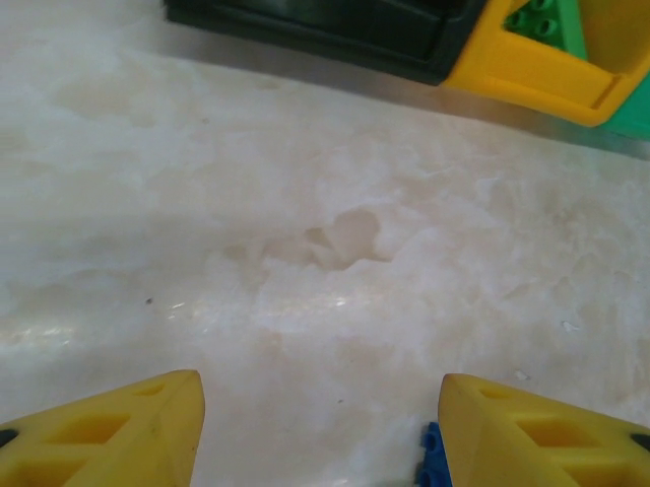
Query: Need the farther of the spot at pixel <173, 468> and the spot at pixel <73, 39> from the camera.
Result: The spot at pixel <73, 39>
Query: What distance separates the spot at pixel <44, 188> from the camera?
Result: 13.4 cm
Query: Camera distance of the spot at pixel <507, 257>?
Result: 22.7 cm
